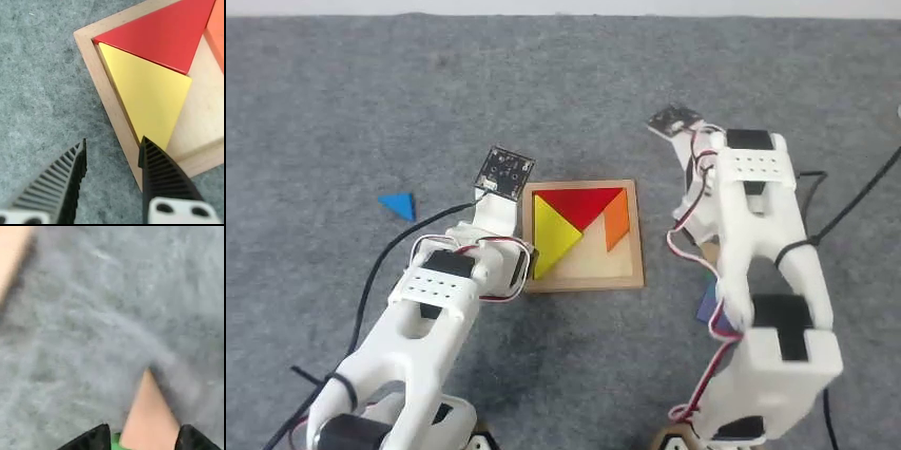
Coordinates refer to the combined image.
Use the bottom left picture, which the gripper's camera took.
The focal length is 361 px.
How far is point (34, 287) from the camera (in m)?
0.133
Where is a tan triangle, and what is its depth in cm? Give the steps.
Location: (148, 415)
Edge pixels: (131, 406), (178, 422)
Apparent size = √((178 − 131)² + (422 − 406)²) = 50 px
Real size ≈ 2.1 cm
Depth = focal length × real size / apparent size = 361 × 2.1 / 50 = 15.2 cm
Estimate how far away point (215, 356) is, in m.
0.143
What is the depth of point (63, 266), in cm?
12.9
